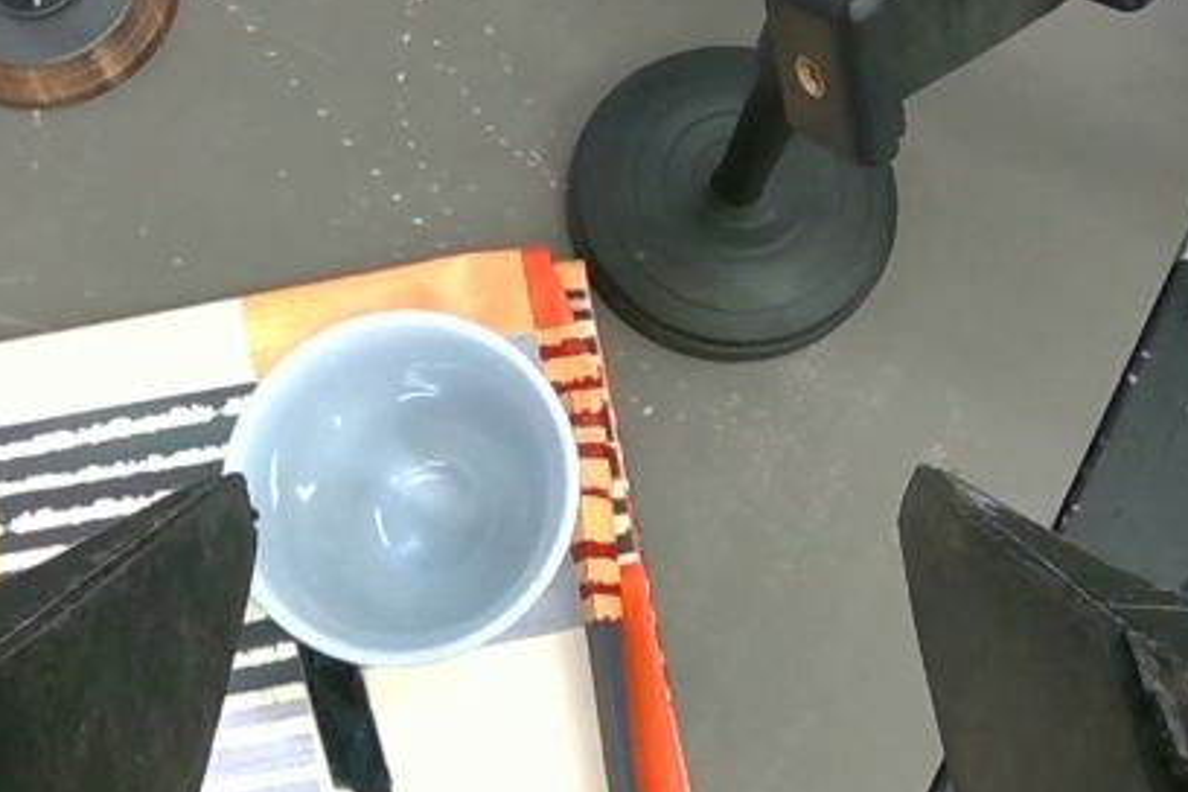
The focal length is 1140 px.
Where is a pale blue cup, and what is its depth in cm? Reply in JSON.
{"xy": [406, 449], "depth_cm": 34.2}
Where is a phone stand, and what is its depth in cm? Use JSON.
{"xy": [735, 240], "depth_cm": 37.5}
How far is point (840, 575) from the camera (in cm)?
36.7
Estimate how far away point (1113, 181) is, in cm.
40.3
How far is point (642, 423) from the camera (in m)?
0.378
